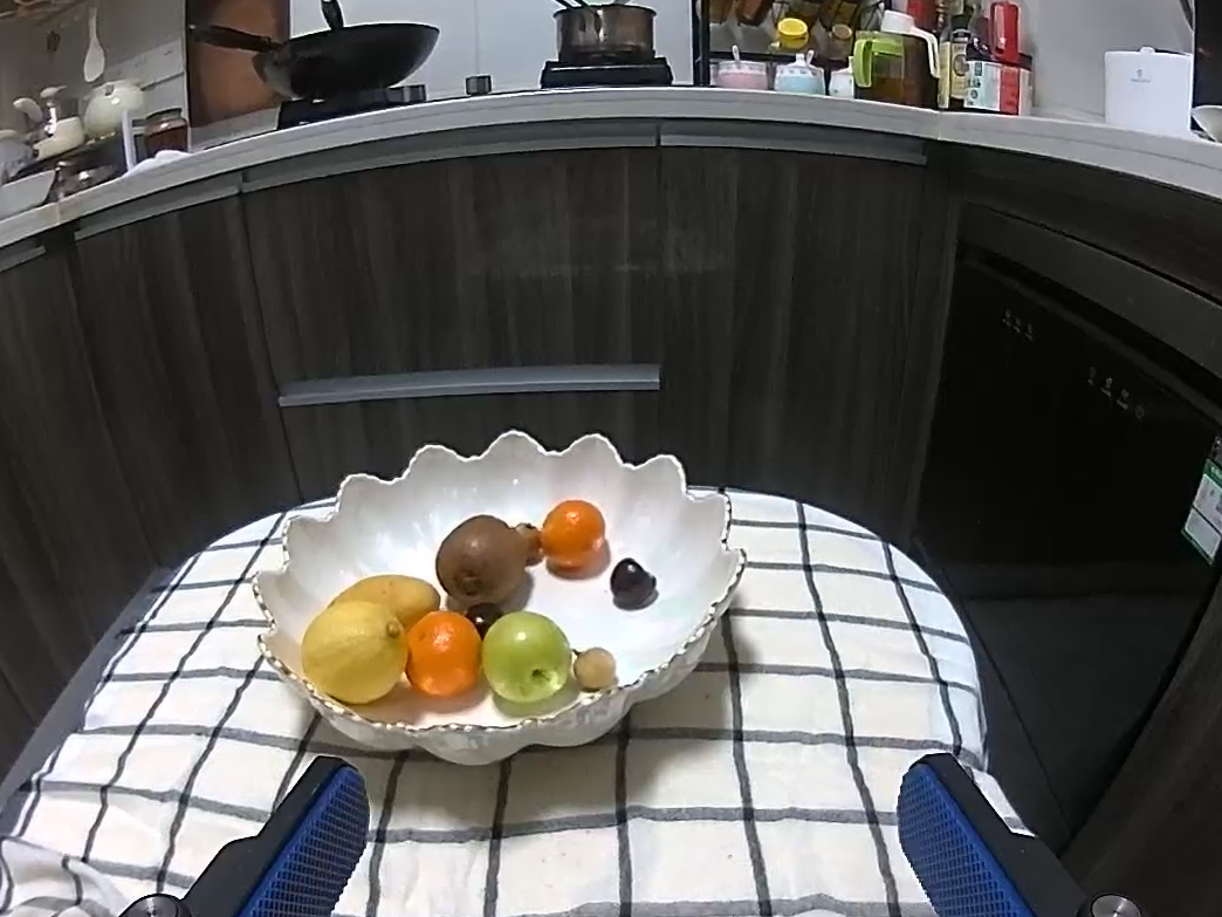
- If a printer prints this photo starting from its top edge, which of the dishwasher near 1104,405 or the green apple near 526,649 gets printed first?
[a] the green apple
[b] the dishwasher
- [b]
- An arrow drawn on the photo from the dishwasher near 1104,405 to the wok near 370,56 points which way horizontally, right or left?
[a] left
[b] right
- [a]
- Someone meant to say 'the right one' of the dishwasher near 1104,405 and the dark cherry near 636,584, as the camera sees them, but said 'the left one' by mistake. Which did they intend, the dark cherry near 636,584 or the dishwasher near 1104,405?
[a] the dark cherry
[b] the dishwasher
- [b]
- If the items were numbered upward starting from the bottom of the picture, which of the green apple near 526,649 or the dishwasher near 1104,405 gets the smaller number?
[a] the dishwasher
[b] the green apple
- [b]
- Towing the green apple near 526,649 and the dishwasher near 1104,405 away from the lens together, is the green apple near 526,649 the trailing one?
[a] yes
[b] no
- [a]
